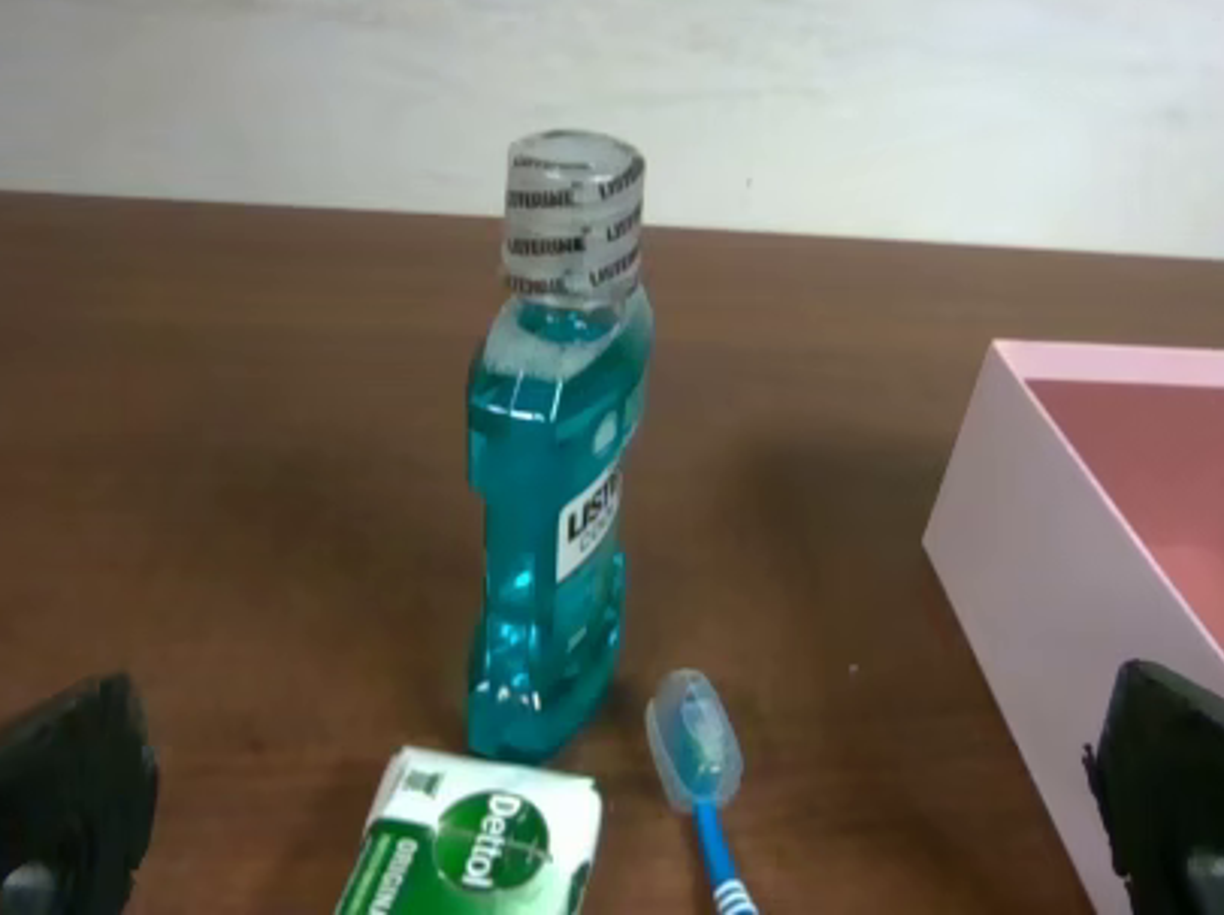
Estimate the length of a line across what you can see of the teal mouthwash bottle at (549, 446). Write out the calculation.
Real size ≈ 3.8 cm
Edge pixels: (468, 437), (622, 454)
Size in the image = sqrt((622 - 468)^2 + (454 - 437)^2) = 155 px
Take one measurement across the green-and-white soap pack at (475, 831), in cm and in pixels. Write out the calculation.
Real size ≈ 5.5 cm
Edge pixels: (367, 831), (599, 831)
Size in the image = 599 - 367 = 232 px
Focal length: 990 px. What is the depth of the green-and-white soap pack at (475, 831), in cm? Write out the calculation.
Distance from the camera = focal length * real size / size in the image = 990 * 5.5 / 232 = 23.5 cm
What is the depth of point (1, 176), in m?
0.587
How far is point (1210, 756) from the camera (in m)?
0.078
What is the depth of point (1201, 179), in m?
0.644
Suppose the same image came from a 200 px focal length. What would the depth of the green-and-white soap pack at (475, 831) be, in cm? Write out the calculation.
Distance from the camera = focal length * real size / size in the image = 200 * 5.5 / 232 = 4.7 cm
